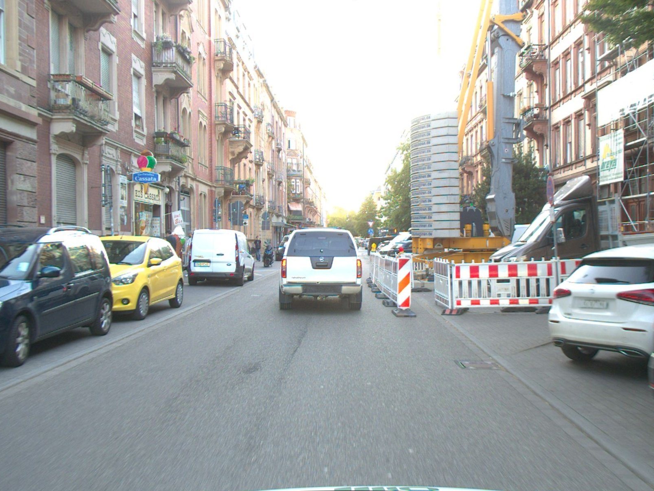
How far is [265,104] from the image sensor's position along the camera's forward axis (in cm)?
6280

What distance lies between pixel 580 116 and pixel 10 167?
93.6 feet

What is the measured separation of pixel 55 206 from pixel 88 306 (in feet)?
28.9

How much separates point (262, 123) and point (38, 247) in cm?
4950

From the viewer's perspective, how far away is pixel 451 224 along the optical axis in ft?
72.1

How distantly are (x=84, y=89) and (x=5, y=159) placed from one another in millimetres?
5131

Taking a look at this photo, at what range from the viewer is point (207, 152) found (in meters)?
37.1

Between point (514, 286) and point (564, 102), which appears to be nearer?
point (514, 286)

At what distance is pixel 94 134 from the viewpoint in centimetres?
1956

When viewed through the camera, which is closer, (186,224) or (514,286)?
(514,286)

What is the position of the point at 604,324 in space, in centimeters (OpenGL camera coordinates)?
(315, -86, -738)

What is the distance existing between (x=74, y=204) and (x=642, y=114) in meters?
22.1

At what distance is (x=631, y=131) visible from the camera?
27.7 metres

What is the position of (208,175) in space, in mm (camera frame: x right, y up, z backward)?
(-6606, 3735, -37073)

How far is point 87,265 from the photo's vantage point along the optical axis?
10.2 m

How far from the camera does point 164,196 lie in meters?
28.1

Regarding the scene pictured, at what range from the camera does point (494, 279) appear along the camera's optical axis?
648 inches

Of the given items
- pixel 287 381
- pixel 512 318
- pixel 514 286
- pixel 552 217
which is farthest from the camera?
pixel 514 286

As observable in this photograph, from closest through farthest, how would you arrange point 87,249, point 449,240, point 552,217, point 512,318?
1. point 87,249
2. point 512,318
3. point 552,217
4. point 449,240

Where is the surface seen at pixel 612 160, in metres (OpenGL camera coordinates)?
(12.08, 3.43, -27.49)

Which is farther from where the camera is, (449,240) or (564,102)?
(564,102)

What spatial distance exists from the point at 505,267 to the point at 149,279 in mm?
7259

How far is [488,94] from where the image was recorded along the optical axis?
78.5 ft
